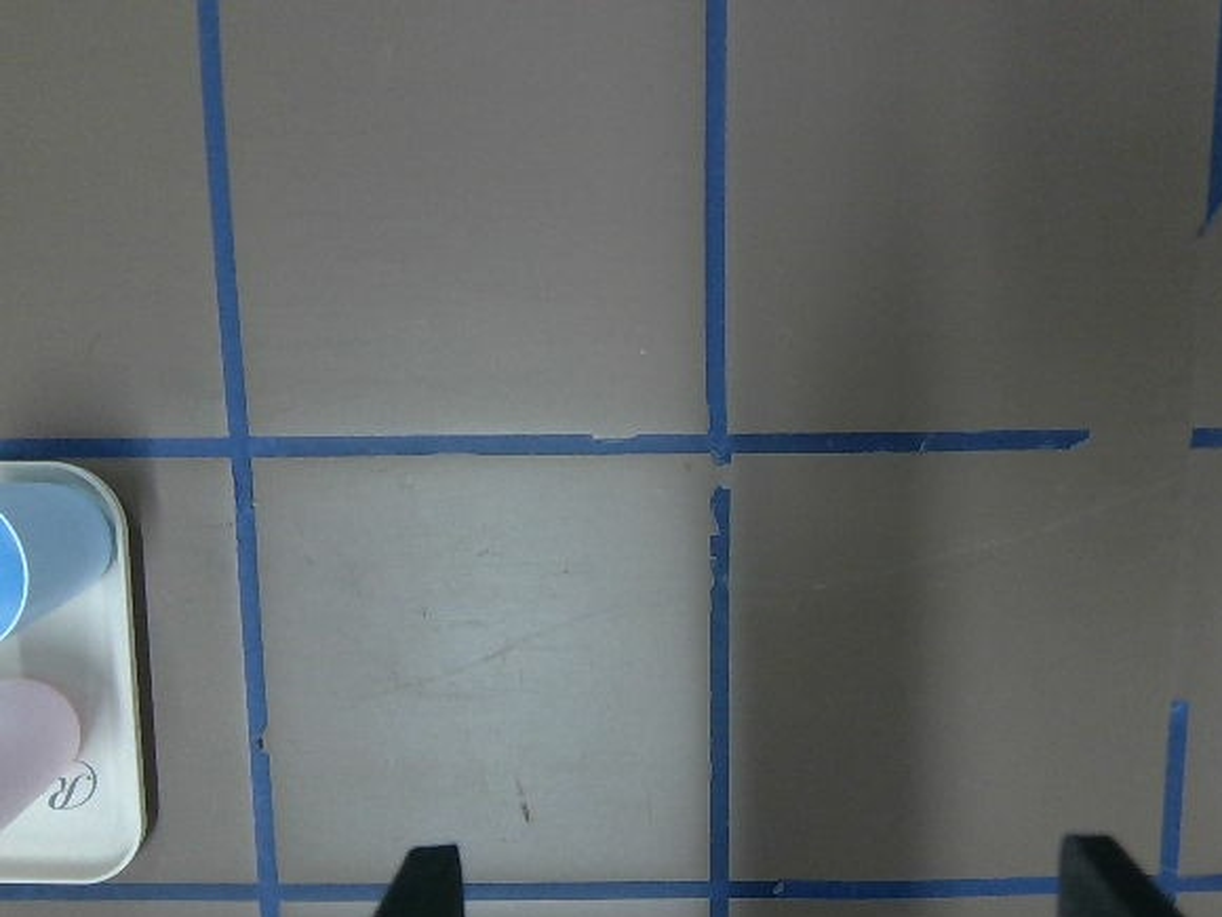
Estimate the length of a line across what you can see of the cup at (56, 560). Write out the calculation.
Real span ≈ 6.0 cm
Edges: (56, 485), (56, 608)
Span in the image = 608 - 485 = 123 px
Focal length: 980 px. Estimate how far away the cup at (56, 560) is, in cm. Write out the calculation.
Distance from the camera = focal length * real span / span in the image = 980 * 6.0 / 123 = 47.8 cm
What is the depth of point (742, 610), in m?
0.507
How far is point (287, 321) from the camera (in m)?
0.486
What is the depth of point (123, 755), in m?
0.513
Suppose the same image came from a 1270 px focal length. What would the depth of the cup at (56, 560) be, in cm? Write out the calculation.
Distance from the camera = focal length * real span / span in the image = 1270 * 6.0 / 123 = 62.0 cm
